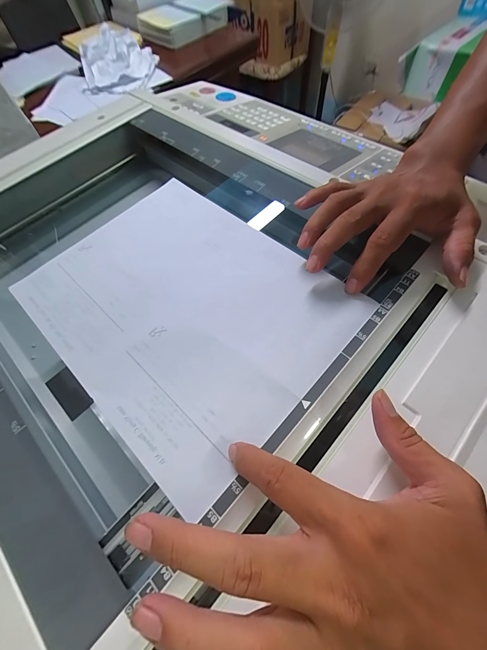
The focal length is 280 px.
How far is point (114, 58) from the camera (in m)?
0.88
